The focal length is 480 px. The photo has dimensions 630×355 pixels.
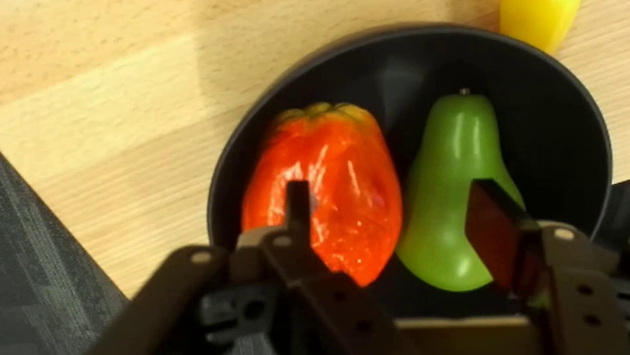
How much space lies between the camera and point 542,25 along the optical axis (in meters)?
0.207

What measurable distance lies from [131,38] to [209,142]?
0.201 feet

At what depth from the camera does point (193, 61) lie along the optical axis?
23.5cm

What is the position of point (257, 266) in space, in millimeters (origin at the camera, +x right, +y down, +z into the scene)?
(-14, 22, 118)

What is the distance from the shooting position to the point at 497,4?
22.3 centimetres

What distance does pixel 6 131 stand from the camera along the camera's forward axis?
0.254 m

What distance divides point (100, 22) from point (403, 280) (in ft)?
0.657

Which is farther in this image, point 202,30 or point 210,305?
point 202,30

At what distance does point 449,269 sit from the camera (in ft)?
0.733

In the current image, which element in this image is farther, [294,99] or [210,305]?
[294,99]

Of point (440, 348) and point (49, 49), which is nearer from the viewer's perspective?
point (440, 348)

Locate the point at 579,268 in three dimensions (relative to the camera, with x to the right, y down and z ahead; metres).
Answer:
(0.056, 0.019, 0.100)

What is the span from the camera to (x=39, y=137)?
0.255m

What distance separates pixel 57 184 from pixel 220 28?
12.8cm

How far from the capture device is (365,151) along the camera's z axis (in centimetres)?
20.4

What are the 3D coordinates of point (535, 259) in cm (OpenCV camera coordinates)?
(5.4, 2.0, 11.8)

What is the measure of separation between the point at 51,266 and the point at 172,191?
4.289 feet

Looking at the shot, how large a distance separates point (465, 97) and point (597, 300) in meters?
0.151

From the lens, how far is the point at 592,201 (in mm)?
214

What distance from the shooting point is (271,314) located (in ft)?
0.378

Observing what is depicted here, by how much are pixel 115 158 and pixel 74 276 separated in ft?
4.239
